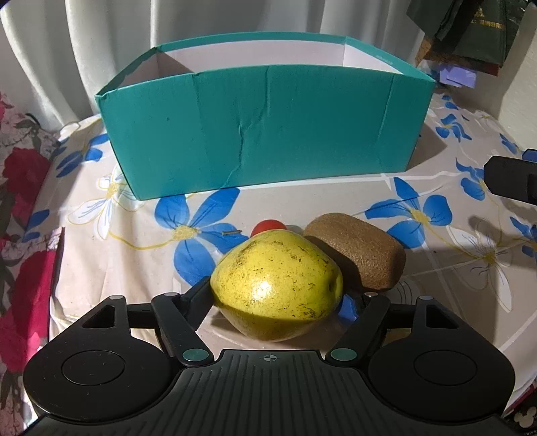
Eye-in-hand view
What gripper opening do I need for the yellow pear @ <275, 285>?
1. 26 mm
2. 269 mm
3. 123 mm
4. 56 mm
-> 4
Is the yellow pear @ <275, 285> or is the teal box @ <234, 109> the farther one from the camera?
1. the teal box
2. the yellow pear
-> 1
